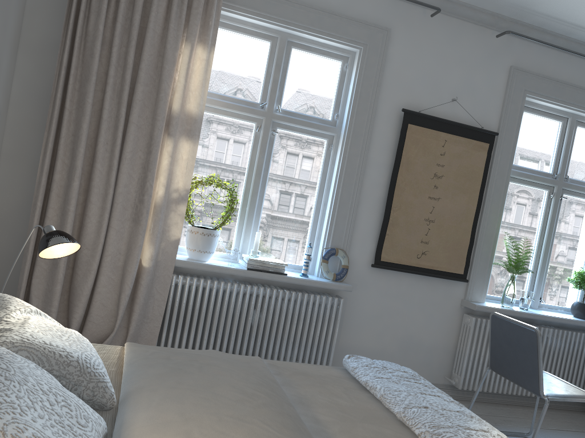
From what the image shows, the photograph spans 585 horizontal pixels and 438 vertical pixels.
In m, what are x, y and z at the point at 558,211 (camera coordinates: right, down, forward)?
(2.15, -0.13, 4.10)

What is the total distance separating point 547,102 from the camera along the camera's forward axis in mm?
3882

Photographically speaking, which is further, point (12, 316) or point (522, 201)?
point (522, 201)

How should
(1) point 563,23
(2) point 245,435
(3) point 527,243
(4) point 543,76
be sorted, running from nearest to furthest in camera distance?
(2) point 245,435
(1) point 563,23
(4) point 543,76
(3) point 527,243

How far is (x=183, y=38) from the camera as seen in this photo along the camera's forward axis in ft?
9.87

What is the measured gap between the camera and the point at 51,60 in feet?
9.84

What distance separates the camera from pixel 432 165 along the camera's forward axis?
3.63 metres

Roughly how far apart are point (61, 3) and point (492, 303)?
3.61 metres

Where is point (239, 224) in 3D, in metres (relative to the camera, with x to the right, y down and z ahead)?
(-0.36, -0.02, 3.46)

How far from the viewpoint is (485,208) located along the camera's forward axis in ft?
12.4

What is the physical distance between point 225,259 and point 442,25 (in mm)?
2262

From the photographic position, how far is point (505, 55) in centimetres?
376

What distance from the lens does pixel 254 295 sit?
3273 millimetres

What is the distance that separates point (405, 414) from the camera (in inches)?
64.1

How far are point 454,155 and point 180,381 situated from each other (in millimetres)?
2813

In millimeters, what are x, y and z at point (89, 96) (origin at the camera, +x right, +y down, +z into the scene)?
(-1124, -733, 2803)

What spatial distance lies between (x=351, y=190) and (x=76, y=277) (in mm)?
1839

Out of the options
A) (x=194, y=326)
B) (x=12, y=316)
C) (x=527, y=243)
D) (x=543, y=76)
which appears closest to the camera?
(x=12, y=316)

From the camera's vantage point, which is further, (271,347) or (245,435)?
(271,347)

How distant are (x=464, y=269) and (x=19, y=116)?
10.3ft

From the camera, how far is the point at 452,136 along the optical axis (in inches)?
144

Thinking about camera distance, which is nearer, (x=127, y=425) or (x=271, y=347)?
(x=127, y=425)
